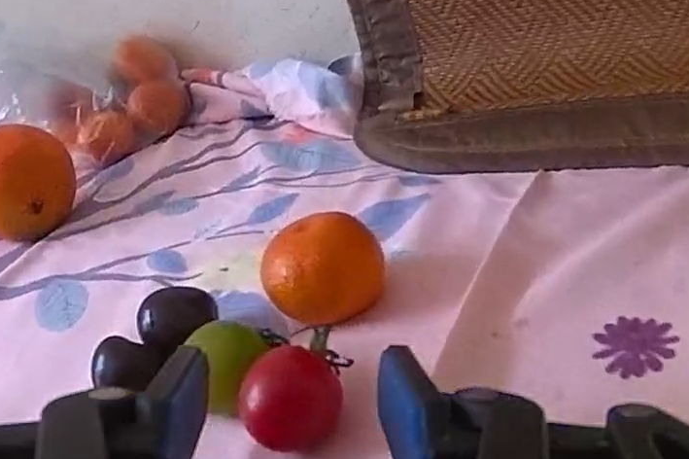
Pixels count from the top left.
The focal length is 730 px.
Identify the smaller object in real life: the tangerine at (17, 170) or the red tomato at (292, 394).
the red tomato
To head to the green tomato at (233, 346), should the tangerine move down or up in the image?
down
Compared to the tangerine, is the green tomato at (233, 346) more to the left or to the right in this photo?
right
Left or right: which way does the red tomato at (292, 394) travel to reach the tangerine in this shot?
left
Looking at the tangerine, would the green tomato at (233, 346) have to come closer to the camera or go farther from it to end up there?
farther
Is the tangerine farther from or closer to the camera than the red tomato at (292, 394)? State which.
farther
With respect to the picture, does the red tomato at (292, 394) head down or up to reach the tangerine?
up
